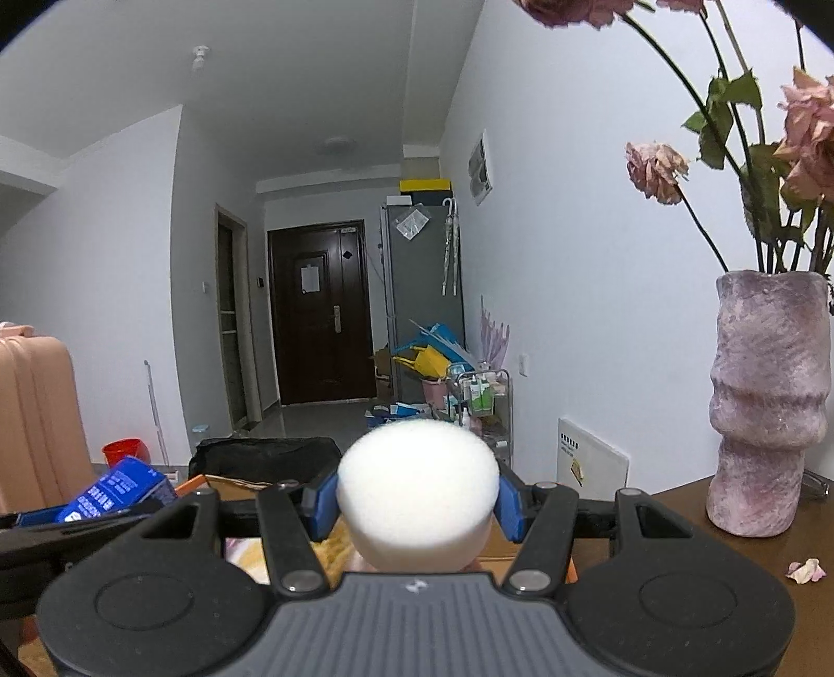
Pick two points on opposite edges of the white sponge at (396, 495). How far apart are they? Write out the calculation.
Actual size ~ 4.7 cm
Edge pixels: (336, 494), (497, 497)
Size in the image = sqrt((497 - 336)**2 + (497 - 494)**2) = 161 px
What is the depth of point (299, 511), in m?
0.092
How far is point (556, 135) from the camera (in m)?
1.005
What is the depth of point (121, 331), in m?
2.134
